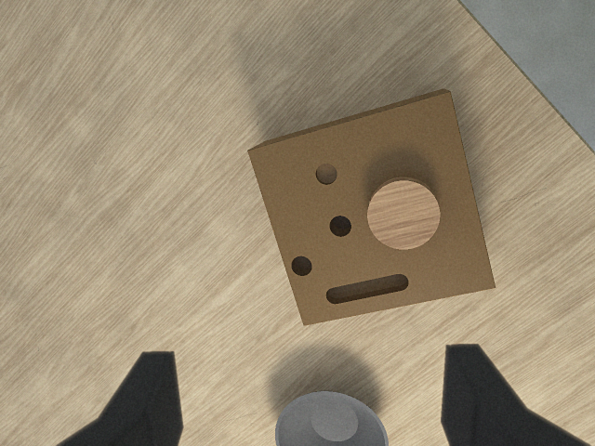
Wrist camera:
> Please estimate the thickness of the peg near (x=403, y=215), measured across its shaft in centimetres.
about 5 centimeters
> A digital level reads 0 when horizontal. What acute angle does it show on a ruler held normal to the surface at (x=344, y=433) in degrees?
about 90 deg
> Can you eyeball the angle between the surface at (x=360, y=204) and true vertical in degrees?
about 90 deg
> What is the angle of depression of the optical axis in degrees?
about 71 deg
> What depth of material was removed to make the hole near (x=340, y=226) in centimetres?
about 2 centimeters
